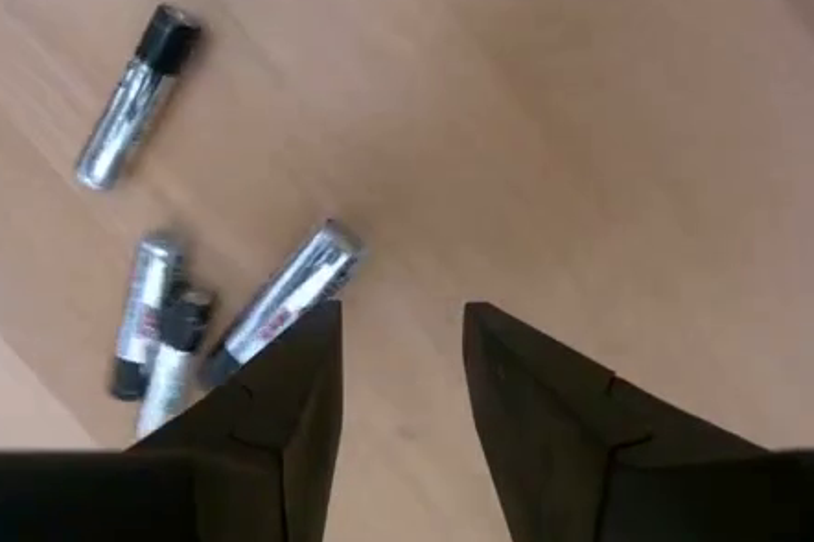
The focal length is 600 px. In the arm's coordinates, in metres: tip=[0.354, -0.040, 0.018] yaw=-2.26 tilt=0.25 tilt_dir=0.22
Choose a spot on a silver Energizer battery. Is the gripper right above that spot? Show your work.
Silver Energizer battery: at (310, 279)
Going straight down, the gripper lands at: (429, 289)
Error right in the image ≈ -0.025 m
Error up in the image ≈ 0.003 m
Image right, in the arm's axes = (cos(yaw), sin(yaw)) = (cos(-2.26), sin(-2.26)) = (-0.636, -0.772)
Image up, in the arm's axes = (-sin(yaw), cos(yaw)) = (0.772, -0.636)
Move = error right × image right + error up × image up = -0.025 × (-0.636, -0.772) + 0.003 × (0.772, -0.636) = (0.018, 0.017) m
Goal = tip + move = (0.354, -0.040) + (0.018, 0.017) = (0.372, -0.023) m
Length of the move = √(0.018² + 0.017²) = 0.025 m
Lined up (within 0.02 m)? 0.025 ≥ 0.02, so no
